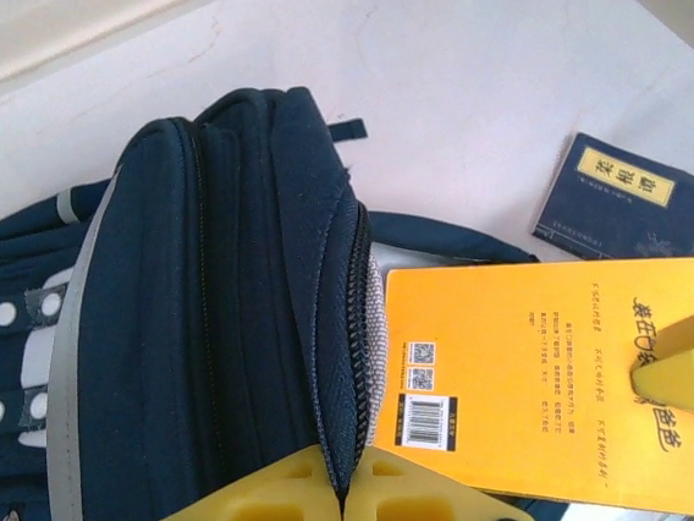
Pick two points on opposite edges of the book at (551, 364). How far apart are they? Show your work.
Actual size ≈ 14.7 cm
Opposite edges: (551, 264), (551, 498)
Size in the image = 498 − 264 = 234 px
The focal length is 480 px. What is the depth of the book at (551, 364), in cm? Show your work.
Distance = focal length × actual size ÷ size in the image = 480 × 14.7 ÷ 234 = 30.2 cm
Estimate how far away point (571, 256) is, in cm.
46.8
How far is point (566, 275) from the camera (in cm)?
31.7
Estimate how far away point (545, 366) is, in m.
0.301
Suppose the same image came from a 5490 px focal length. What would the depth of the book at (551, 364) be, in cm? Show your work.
Distance = focal length × actual size ÷ size in the image = 5490 × 14.7 ÷ 234 = 344.9 cm
